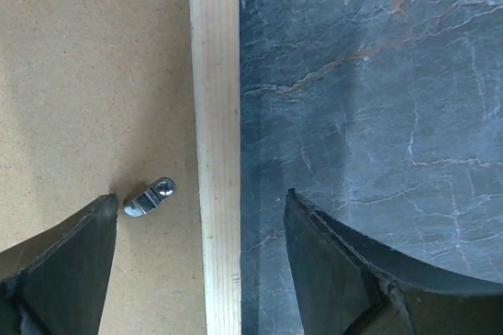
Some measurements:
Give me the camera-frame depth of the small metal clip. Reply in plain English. Close to 15.3 cm.
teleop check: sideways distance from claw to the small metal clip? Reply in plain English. Roughly 1.5 cm to the left for the small metal clip.
